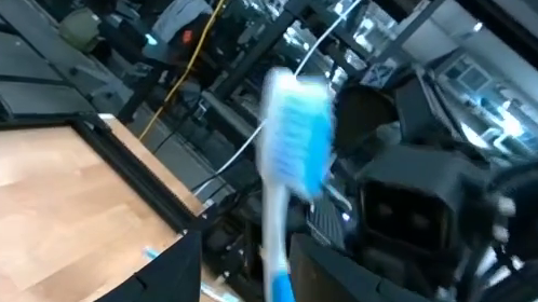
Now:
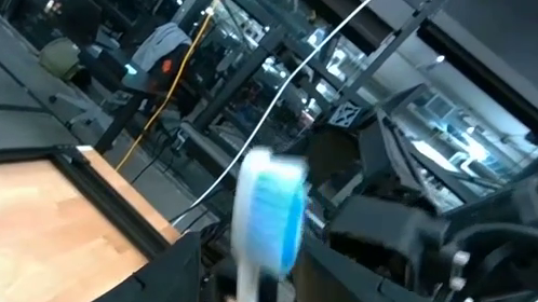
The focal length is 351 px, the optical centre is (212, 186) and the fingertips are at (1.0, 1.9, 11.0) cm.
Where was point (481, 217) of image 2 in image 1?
[535, 167]
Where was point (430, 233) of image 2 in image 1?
[473, 180]
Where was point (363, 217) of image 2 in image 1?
[401, 164]
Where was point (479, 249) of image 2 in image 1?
[530, 202]
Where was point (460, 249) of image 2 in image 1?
[507, 197]
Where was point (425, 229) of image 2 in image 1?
[468, 174]
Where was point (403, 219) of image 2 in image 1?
[444, 163]
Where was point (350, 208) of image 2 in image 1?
[387, 156]
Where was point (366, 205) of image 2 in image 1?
[405, 151]
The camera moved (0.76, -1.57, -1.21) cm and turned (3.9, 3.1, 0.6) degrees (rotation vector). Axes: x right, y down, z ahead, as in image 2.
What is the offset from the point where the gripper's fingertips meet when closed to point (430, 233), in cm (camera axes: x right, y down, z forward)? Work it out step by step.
In image 1: (473, 180)
Lens distortion: small
With the camera's turn undone = (473, 180) rotated by (-3.9, -3.1, -0.6) degrees = (445, 201)
Disparity in y = 201 - 233 = -32 px
Pixels from centre = 201 - 186 = 15 px
Depth = (focal length × move down - pixels from centre × move ahead) / disparity = (351 × (-1.57) - 15 × (-1.21)) / (-32) = (-551.07 - (-18.15)) / (-32) = -532.92 / (-32) = 16.7 cm
Right of the camera = (x - centre x) × depth / focal length = (430 - 212) × 16.7 / 351 = 10.4 cm
Down from the camera = (y - centre y) × depth / focal length = (233 - 186) × 16.7 / 351 = 2.2 cm
From the fingertips = (right, down, depth) - fingertips = (10.4, 2.2, 16.7) - (1.0, 1.9, 11.0) = (9.4, 0.3, 5.7) cm
Between the fingers? no
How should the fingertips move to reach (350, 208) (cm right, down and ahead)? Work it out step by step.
In image 1: (387, 156)
Lens distortion: small
With the camera's turn undone = (387, 156) rotated by (-3.9, -3.1, -0.6) degrees = (363, 179)
Disparity in y = 179 - 208 = -29 px
Pixels from centre = 179 - 186 = -7 px
Depth = (focal length × move down - pixels from centre × move ahead) / disparity = (351 × (-1.57) - (-7) × (-1.21)) / (-29) = (-551.07 - 8.47) / (-29) = -559.54 / (-29) = 19.3 cm
Right of the camera = (x - centre x) × depth / focal length = (350 - 212) × 19.3 / 351 = 7.6 cm
Down from the camera = (y - centre y) × depth / focal length = (208 - 186) × 19.3 / 351 = 1.2 cm
From the fingertips = (right, down, depth) - fingertips = (7.6, 1.2, 19.3) - (1.0, 1.9, 11.0) = (6.6, -0.7, 8.3) cm
Between the fingers? no
